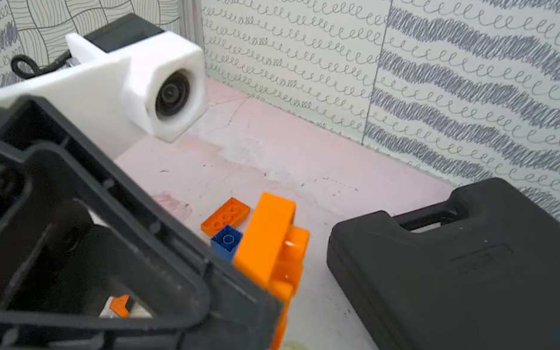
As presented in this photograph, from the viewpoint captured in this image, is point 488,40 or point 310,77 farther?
point 310,77

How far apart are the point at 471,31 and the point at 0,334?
1.872 ft

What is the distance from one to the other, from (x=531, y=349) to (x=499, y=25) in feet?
1.106

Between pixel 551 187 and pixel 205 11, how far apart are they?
0.616 metres

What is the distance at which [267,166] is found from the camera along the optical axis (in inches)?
24.02

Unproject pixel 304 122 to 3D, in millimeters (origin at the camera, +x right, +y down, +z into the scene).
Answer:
(36, -85, 707)

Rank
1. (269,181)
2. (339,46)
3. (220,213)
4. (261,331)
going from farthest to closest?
(339,46)
(269,181)
(220,213)
(261,331)

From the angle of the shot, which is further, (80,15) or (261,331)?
(80,15)

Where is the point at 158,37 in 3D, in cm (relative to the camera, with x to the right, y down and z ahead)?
(-4.9, -5.1, 15.3)

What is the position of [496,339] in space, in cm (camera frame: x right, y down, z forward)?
(17.2, 12.5, 35.1)

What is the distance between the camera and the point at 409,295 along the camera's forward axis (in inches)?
14.80

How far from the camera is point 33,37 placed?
55.4cm

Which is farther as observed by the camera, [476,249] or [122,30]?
[476,249]

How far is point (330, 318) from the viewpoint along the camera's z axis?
0.425 meters

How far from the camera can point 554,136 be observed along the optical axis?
1.730 ft

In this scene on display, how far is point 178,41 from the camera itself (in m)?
0.155

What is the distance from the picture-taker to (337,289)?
45.4 cm

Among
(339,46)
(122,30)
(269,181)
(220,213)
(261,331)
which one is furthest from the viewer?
(339,46)

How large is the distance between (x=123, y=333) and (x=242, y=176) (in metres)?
0.516

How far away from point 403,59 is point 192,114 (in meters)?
0.482

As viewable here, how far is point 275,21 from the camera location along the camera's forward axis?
688 millimetres

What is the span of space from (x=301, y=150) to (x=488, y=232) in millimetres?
286

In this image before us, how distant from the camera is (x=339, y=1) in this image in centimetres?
60.6
